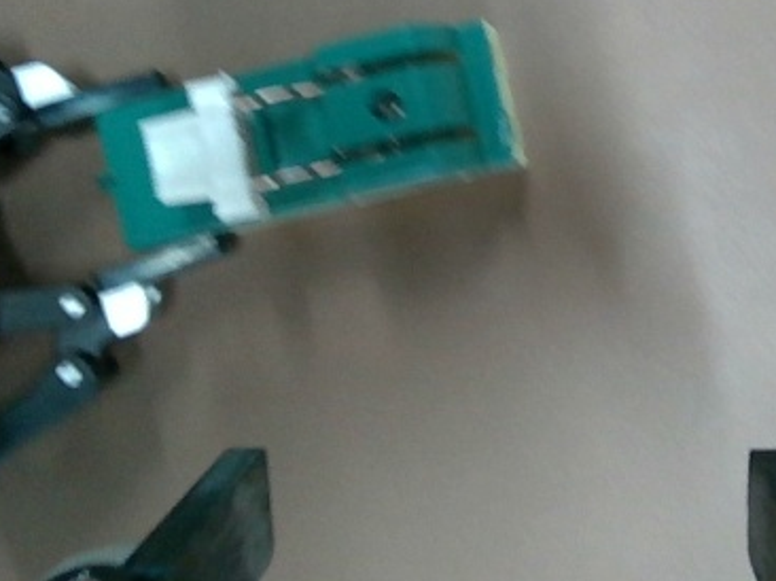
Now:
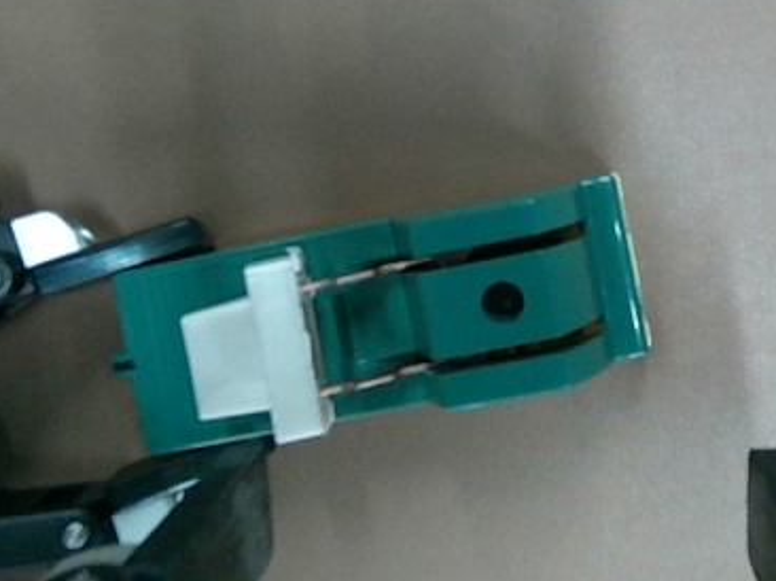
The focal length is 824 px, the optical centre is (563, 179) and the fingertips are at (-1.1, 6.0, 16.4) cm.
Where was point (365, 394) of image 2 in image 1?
[289, 191]
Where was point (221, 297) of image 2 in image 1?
[170, 110]
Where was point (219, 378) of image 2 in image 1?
[173, 174]
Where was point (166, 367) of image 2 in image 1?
[137, 180]
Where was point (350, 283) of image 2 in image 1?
[275, 102]
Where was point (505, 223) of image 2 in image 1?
[386, 45]
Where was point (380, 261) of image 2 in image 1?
[292, 80]
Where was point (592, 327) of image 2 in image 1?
[463, 132]
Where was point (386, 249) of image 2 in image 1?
[303, 78]
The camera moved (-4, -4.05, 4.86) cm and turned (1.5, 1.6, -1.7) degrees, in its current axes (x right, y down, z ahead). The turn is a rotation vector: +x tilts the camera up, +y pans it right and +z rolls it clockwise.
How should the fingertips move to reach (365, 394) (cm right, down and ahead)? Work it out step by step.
Same point in image 1: (289, 191)
Lens distortion: small
Corrected for the turn = (289, 191) rotated by (-1.5, -1.6, 1.7) degrees = (262, 204)
Disparity in y = 204 - 394 = -190 px
Pixels from centre = 204 - 179 = 25 px
Depth = (focal length * move down - pixels from centre * move ahead) / disparity = (824 * (-4.05) - 25 * 4.86) / (-190) = (-3337.2 - 121.5) / (-190) = -3458.7 / (-190) = 18.2 cm
Right of the camera = (x - centre x) * depth / focal length = (365 - 563) * 18.2 / 824 = -4.4 cm
Down from the camera = (y - centre y) * depth / focal length = (394 - 179) * 18.2 / 824 = 4.7 cm
Offset = (right, down, depth) - fingertips = (-4.4, 4.7, 18.2) - (-1.1, 6.0, 16.4) = (-3.3, -1.3, 1.8) cm
Is that point where the fingertips would close? no
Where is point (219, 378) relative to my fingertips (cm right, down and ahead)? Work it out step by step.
Same point in image 1: (173, 174)
Lens distortion: small
Corrected for the turn = (173, 174) rotated by (-1.5, -1.6, 1.7) degrees = (144, 184)
Disparity in y = 184 - 378 = -194 px
Pixels from centre = 184 - 179 = 5 px
Depth = (focal length * move down - pixels from centre * move ahead) / disparity = (824 * (-4.05) - 5 * 4.86) / (-194) = (-3337.2 - 24.3) / (-194) = -3361.5 / (-194) = 17.3 cm
Right of the camera = (x - centre x) * depth / focal length = (219 - 563) * 17.3 / 824 = -7.2 cm
Down from the camera = (y - centre y) * depth / focal length = (378 - 179) * 17.3 / 824 = 4.2 cm
Offset = (right, down, depth) - fingertips = (-7.2, 4.2, 17.3) - (-1.1, 6.0, 16.4) = (-6.1, -1.8, 0.9) cm
Is that point where the fingertips would close? no
